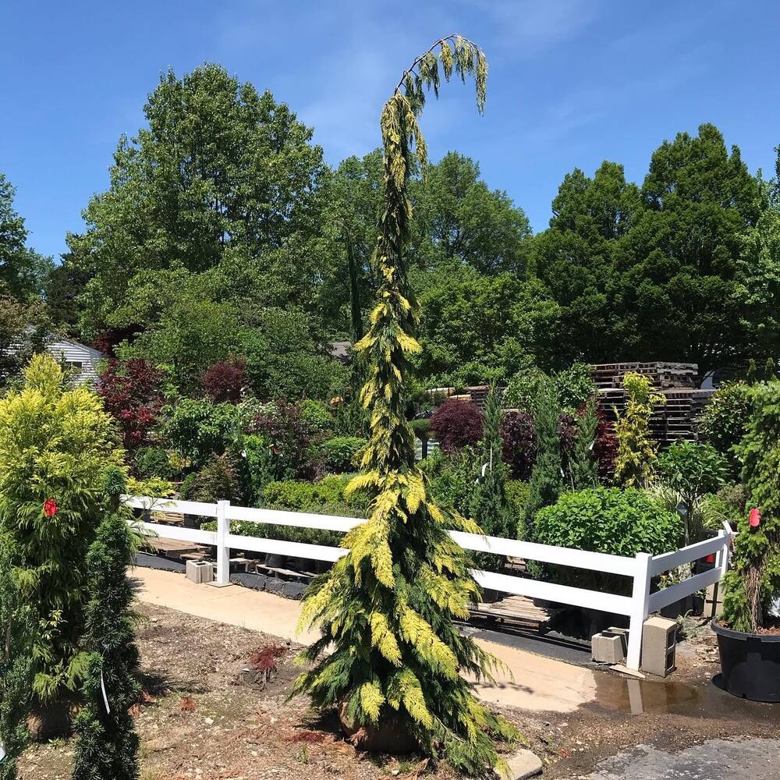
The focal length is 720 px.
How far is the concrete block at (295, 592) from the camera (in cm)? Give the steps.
Endpoints: (281, 589), (306, 589)
Actual size ≈ 33.6 cm
Size in the image = 306 - 281 = 25 px
Depth = focal length × actual size / size in the image = 720 × 33.6 / 25 = 967.7 cm
